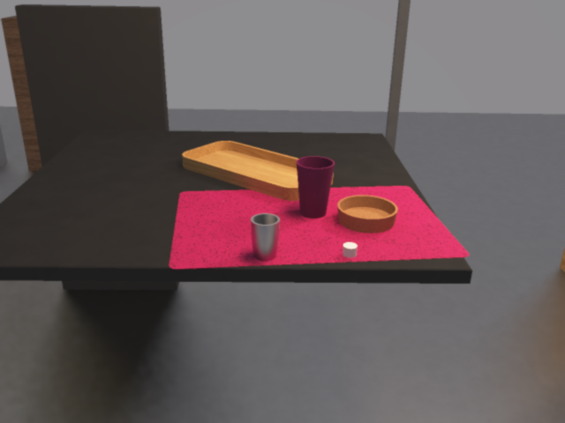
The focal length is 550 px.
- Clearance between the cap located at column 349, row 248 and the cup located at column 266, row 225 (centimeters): 12
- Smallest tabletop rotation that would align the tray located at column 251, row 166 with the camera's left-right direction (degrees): 38
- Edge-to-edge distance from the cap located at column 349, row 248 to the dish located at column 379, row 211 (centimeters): 8
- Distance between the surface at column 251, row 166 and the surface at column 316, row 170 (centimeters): 35
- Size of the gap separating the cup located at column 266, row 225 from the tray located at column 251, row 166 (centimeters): 23
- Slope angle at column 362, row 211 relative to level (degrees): 1
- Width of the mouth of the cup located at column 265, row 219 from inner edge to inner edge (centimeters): 4
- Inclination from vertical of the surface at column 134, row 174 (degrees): 90
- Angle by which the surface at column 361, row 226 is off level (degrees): 83
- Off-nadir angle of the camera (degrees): 66
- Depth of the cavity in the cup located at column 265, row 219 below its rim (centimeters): 7
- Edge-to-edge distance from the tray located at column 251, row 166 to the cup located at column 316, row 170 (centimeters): 4
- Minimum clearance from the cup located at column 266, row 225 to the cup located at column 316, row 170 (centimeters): 15
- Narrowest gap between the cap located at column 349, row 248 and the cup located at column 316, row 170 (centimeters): 15
